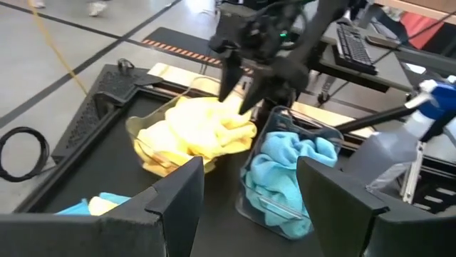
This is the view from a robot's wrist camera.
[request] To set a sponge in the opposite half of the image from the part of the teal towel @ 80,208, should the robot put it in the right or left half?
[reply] right
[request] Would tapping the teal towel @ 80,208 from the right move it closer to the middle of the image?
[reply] no
